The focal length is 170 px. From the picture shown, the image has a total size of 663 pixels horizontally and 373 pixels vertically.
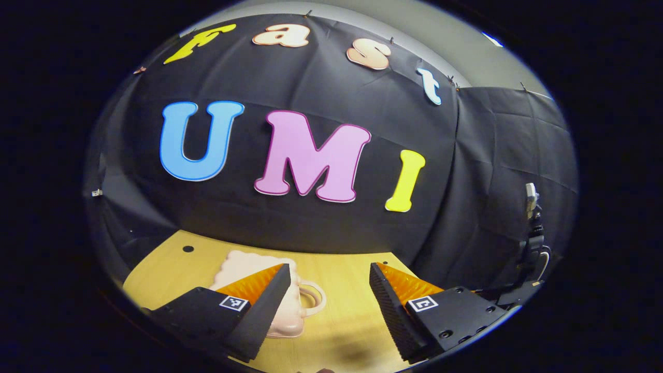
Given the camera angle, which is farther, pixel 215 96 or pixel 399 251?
pixel 399 251

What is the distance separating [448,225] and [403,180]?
0.361 meters

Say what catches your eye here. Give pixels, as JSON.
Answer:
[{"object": "closed pink suitcase", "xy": [290, 311]}]

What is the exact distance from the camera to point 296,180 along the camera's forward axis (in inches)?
22.19

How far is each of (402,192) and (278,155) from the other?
528 millimetres

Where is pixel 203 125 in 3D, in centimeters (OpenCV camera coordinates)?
(-46.6, -26.5, 42.7)

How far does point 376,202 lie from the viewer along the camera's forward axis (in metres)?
0.654

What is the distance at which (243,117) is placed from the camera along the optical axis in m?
0.463

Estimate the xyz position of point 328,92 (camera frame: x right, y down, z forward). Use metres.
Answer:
(-0.011, -0.392, 0.500)

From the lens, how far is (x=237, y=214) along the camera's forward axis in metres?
0.566

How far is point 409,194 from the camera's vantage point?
674 millimetres

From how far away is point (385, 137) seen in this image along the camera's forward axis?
0.594 meters

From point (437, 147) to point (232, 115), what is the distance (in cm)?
87.6

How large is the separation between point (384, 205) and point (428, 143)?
0.388m

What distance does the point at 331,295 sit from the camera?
1.457 ft

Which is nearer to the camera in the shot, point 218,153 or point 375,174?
point 218,153

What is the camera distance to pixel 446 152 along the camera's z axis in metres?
0.660
